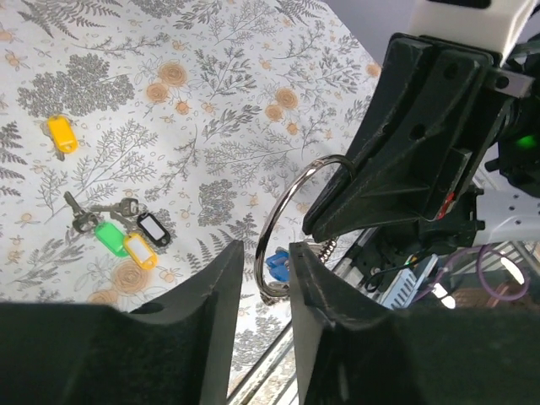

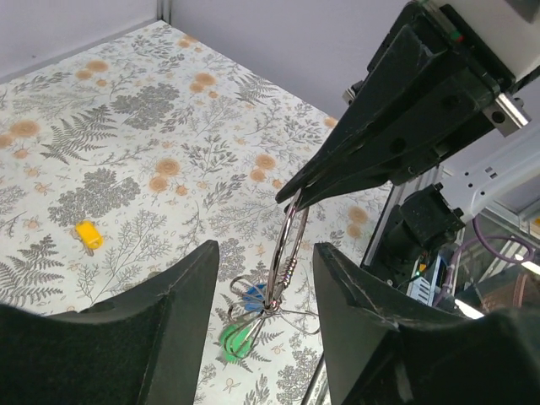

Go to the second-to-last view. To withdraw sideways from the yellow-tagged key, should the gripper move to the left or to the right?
right
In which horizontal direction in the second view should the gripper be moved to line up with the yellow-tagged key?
left
